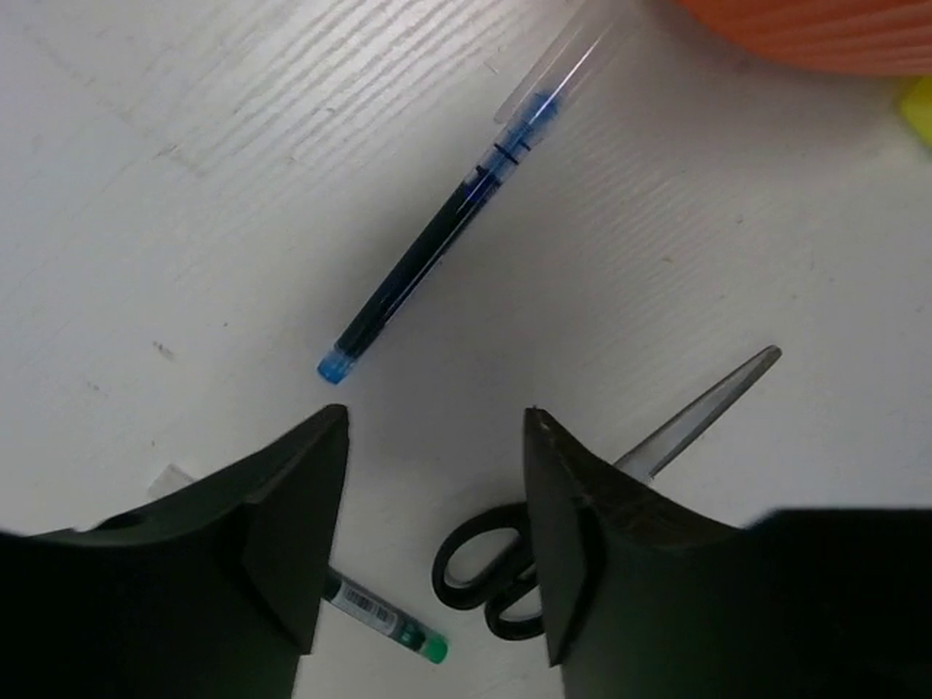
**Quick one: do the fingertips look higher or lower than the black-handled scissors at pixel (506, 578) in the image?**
Higher

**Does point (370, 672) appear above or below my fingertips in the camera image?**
Below

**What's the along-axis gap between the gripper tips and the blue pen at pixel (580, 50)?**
Approx. 3.3 in

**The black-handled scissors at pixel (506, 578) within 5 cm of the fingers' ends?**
No

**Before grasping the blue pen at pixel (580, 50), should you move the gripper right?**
Yes

